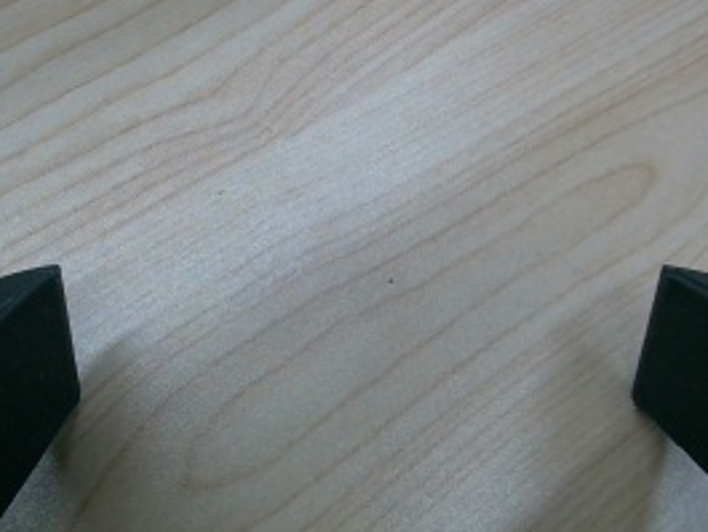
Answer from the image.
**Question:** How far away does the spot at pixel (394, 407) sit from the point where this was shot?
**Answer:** Depth: 130 mm.

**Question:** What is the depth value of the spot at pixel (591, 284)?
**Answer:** 146 mm, roughly.

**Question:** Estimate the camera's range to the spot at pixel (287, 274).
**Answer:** 139 mm from the camera.

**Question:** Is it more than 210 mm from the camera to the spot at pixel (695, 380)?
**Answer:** no

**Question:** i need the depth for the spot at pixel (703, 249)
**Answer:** Close to 153 mm.

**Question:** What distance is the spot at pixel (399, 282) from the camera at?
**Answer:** Looks like 141 mm.

